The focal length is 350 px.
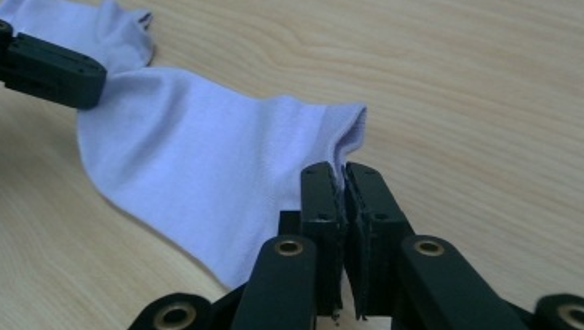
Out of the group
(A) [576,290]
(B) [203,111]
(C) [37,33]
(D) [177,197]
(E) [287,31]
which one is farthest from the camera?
(C) [37,33]

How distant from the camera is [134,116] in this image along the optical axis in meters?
0.200

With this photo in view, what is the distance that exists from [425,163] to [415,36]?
101 mm

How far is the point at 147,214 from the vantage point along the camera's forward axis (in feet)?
0.593

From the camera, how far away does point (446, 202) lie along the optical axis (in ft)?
0.523

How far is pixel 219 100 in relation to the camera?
0.671 feet

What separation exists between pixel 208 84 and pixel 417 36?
138 mm

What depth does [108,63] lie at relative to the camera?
0.846 ft

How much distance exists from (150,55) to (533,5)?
0.266 meters

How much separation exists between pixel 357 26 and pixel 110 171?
0.599ft

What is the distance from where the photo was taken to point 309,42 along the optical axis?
24.1 centimetres

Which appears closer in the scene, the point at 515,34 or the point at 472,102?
the point at 472,102

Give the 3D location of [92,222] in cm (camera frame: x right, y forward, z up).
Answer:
(-10.5, 18.7, -3.1)

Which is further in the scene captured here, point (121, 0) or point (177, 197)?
point (121, 0)

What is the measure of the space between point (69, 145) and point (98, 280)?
0.099 m

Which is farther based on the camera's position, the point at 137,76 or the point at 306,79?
the point at 306,79

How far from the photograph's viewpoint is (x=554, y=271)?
135 millimetres

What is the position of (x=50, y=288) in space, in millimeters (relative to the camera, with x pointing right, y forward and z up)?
(-115, 170, -59)

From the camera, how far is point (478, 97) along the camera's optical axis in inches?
7.49

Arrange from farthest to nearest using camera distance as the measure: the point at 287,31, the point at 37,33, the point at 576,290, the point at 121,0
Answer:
the point at 121,0, the point at 37,33, the point at 287,31, the point at 576,290

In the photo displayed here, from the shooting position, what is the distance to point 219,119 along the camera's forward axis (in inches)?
7.87

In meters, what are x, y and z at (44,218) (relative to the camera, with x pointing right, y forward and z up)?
(-0.135, 0.195, -0.029)

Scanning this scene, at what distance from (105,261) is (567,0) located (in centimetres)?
31.7
